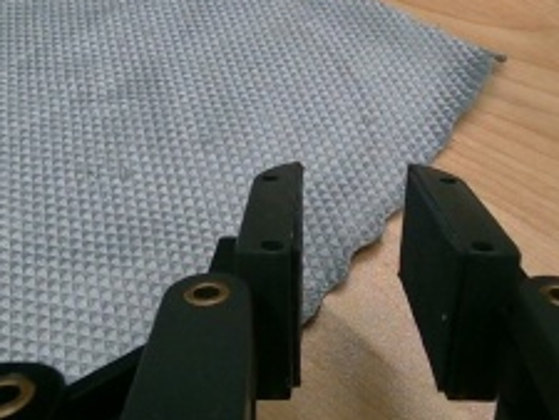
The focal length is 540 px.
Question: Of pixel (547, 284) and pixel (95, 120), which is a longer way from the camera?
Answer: pixel (95, 120)

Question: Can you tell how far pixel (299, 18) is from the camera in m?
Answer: 0.188

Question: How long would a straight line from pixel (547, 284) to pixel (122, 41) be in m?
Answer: 0.160

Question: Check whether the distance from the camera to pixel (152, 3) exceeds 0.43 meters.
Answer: no

